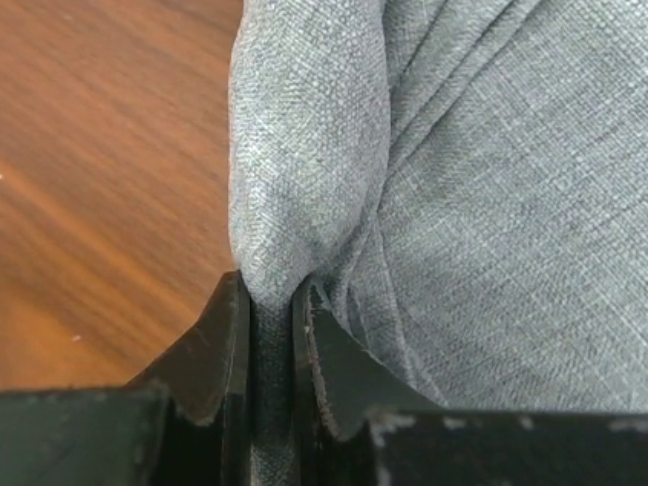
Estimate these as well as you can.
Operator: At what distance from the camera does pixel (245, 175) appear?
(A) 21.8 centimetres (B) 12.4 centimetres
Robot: (B)
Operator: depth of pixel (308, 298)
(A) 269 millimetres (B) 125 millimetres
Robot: (B)
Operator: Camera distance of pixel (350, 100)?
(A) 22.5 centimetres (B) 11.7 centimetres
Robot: (B)
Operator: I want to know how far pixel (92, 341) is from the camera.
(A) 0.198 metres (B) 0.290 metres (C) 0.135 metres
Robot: (A)
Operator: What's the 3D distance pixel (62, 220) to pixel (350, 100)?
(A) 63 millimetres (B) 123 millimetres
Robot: (B)
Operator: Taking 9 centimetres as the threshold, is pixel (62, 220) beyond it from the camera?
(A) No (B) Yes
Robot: (B)
